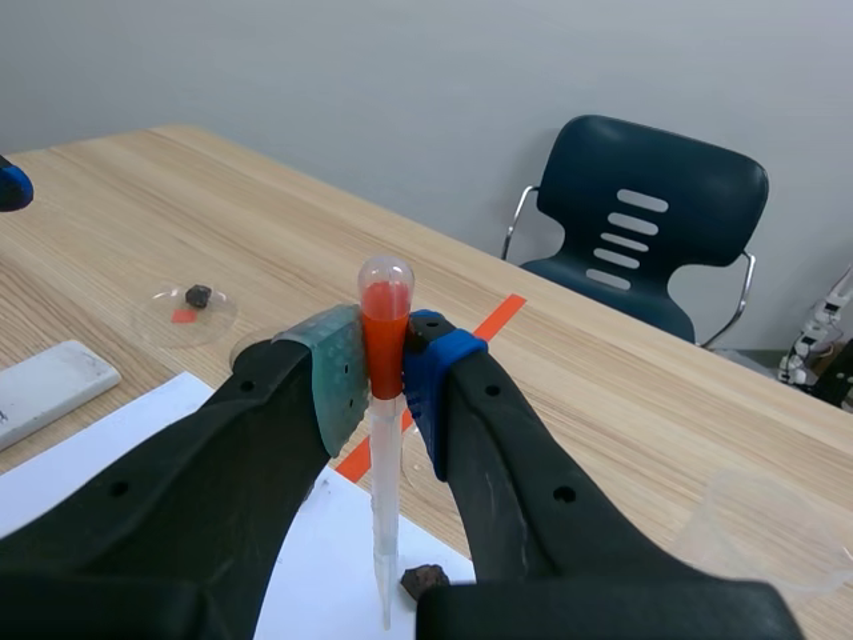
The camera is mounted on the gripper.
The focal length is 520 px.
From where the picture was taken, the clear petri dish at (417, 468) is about 40 cm away.
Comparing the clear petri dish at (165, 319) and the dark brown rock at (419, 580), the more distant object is the clear petri dish.
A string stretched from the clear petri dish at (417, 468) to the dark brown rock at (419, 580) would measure 10 cm.
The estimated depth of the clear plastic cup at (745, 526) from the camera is 33 cm.
